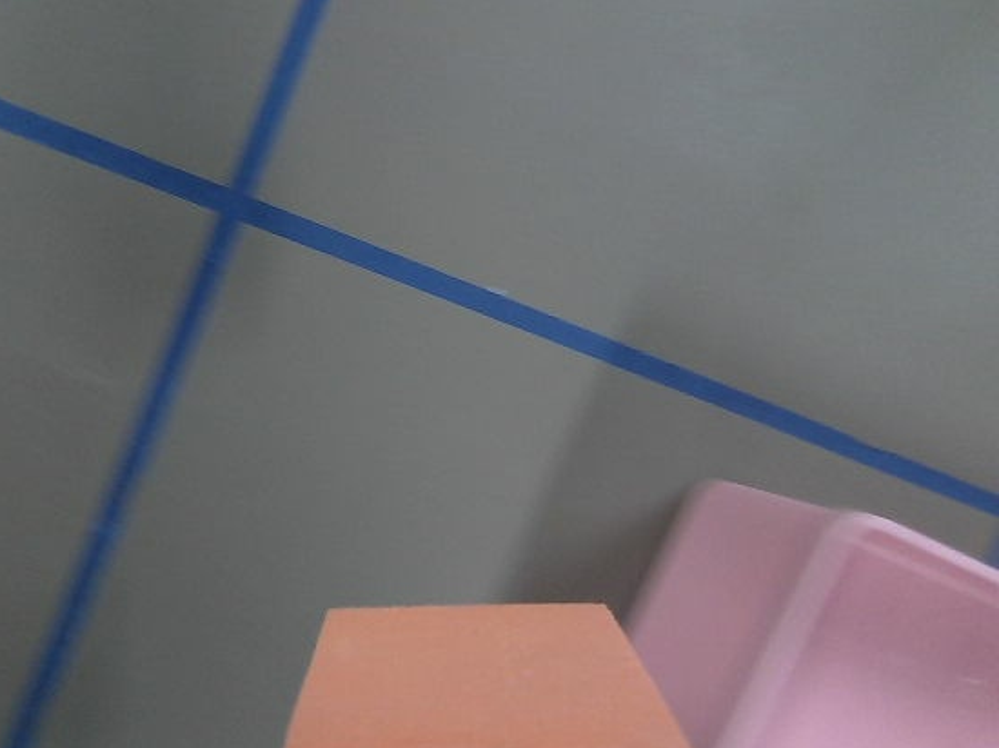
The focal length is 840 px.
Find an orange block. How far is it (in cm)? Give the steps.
Location: (431, 707)
Endpoints: (296, 708), (665, 708)
Size in the image = 665 - 296 = 369 px
Actual size ≈ 4.9 cm
Distance = focal length · actual size / size in the image = 840 · 4.9 / 369 = 11.2 cm
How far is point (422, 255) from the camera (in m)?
0.336
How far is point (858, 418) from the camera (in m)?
0.378
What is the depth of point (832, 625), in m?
0.384
